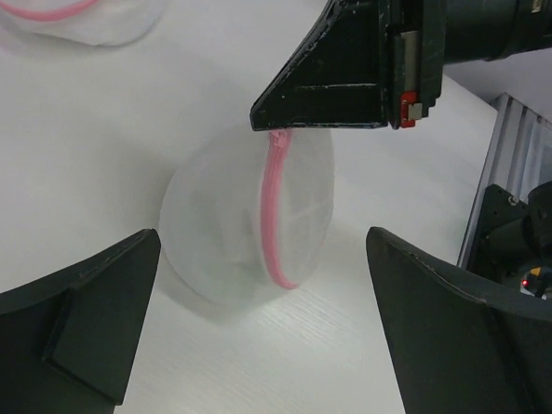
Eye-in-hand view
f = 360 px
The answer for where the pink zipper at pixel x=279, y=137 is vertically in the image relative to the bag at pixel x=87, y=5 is down.
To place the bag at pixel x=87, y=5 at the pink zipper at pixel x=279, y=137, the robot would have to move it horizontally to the right in the image.
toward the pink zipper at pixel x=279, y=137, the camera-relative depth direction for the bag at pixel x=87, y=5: closer
